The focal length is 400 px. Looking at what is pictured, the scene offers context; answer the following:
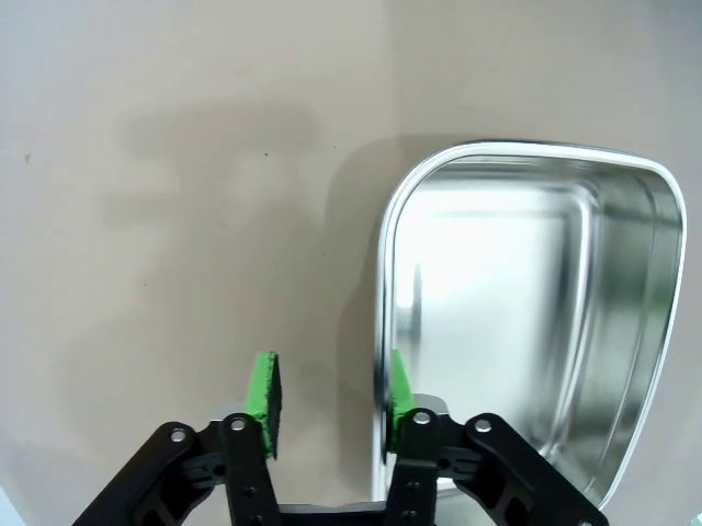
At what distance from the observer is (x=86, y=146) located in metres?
0.14

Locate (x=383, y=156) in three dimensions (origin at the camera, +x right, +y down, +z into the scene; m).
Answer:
(0.013, -0.045, 0.154)

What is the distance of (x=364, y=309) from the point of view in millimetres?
169

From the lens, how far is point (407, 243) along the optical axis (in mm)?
162

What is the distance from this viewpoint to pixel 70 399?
16.9 cm

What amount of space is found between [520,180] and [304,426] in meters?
0.15

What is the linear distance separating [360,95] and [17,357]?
0.22 m

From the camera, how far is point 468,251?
16.5 centimetres

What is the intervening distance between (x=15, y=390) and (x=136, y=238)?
134 mm

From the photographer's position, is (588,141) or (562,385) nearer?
(588,141)

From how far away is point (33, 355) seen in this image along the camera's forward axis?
161 millimetres

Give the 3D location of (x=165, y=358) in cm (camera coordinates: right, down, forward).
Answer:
(-8.6, 4.2, 16.7)

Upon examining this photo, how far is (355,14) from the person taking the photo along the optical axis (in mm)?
139

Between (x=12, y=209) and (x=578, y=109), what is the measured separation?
275 mm

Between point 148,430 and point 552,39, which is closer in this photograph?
point 552,39

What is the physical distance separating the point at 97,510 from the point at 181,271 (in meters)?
0.11

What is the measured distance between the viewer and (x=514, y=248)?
16.6 centimetres

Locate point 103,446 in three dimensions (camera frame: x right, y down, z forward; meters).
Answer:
(-0.138, 0.100, 0.177)

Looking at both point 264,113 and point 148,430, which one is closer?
point 264,113

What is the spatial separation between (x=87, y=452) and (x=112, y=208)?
14.4cm

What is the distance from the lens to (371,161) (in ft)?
0.51
